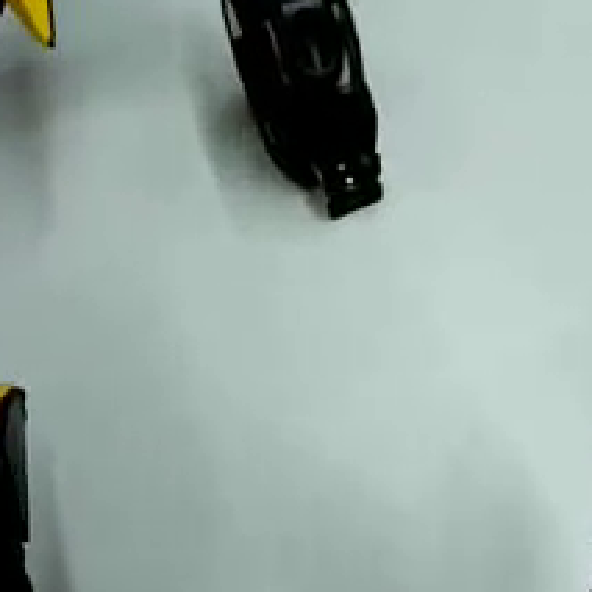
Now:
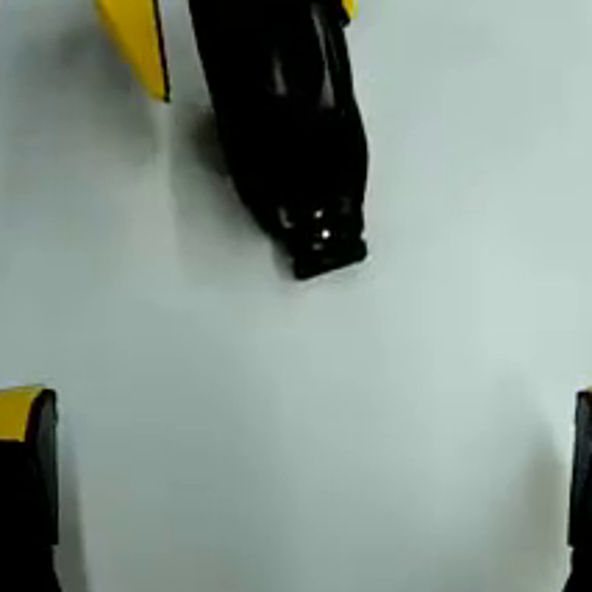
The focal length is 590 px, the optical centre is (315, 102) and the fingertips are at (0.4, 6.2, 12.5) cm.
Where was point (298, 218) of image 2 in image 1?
[326, 170]
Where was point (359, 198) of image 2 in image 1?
[374, 153]
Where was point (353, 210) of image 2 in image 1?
[371, 161]
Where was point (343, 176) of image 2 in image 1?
[359, 139]
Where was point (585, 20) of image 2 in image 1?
[531, 13]
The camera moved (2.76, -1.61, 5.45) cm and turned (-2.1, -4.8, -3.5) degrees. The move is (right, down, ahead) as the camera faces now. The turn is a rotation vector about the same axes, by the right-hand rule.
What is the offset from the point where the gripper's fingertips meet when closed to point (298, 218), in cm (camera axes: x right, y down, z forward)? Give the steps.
Same point in image 1: (326, 170)
Lens distortion: small
With the camera's turn undone = (326, 170) rotated by (2.1, 4.8, 3.5) degrees = (372, 151)
Disparity in x = 372 - 298 = 74 px
Pixels from centre = 372 - 315 = 57 px
Depth = (focal length × move right - pixels from centre × move ahead) / disparity = (590 × 2.76 - 57 × 5.45) / 74 = (1628.4 - 310.65) / 74 = 1317.75 / 74 = 17.8 cm
Right of the camera = (x - centre x) × depth / focal length = (298 - 315) × 17.8 / 590 = -0.5 cm
Down from the camera = (y - centre y) × depth / focal length = (218 - 102) × 17.8 / 590 = 3.5 cm
Offset = (right, down, depth) - fingertips = (-0.5, 3.5, 17.8) - (0.4, 6.2, 12.5) = (-0.9, -2.7, 5.3) cm
Would the fingertips close on that exact spot? no
